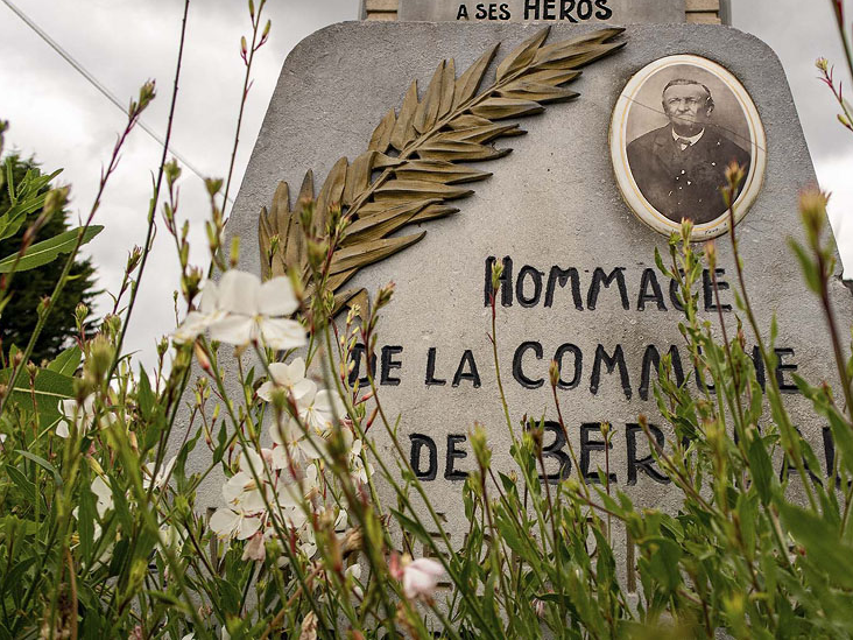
Next, the distance between the carved laurel wreath near <420, 156> and the white flower near <246, 313>. Round it. 46 centimetres
If you measured from the camera, would the engraved stone plaque near <550, 251> or the white flower near <246, 313> be closer? the white flower
Does the oval portrait photograph near <685, 145> measure less than 7 centimetres from side to side? Write 1 for yes and 0 for no. 0
Tell me the width of the engraved stone plaque near <550, 251> in the real world. Round it. 55 centimetres
